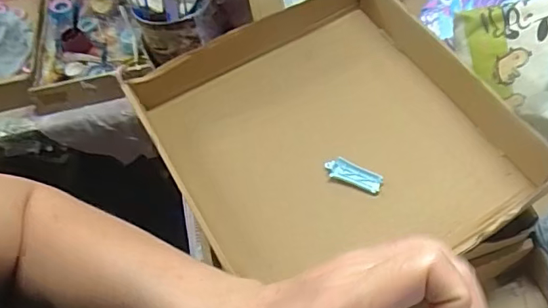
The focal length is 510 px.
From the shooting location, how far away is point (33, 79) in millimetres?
930

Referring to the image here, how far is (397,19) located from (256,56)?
0.670 feet

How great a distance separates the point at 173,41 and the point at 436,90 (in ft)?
1.483

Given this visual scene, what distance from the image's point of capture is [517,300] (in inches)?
23.10

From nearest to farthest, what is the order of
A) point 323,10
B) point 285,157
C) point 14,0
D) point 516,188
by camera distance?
point 516,188, point 285,157, point 323,10, point 14,0

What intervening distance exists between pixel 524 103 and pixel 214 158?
40.7cm

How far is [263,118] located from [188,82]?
0.361 ft

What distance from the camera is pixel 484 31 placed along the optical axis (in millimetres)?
674

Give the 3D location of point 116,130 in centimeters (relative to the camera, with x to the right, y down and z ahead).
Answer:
(-26.1, -3.8, 92.7)

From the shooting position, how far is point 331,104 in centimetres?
67.3

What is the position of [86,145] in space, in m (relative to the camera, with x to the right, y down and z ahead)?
(-0.318, -0.013, 0.955)

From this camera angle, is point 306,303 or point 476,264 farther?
point 476,264

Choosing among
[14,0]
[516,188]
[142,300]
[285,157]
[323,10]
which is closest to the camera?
[142,300]

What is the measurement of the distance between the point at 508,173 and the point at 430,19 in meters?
0.332

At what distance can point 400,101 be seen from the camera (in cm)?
64.3

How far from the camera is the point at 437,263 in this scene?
0.191 metres

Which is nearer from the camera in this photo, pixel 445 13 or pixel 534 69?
pixel 534 69

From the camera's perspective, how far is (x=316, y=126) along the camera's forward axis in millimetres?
666

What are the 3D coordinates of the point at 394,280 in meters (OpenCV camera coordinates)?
(0.047, 0.050, 0.193)

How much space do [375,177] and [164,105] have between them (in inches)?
11.86

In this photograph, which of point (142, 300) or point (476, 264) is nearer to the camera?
point (142, 300)

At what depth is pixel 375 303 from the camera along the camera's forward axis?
0.631 ft

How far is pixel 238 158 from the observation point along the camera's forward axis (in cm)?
66.8
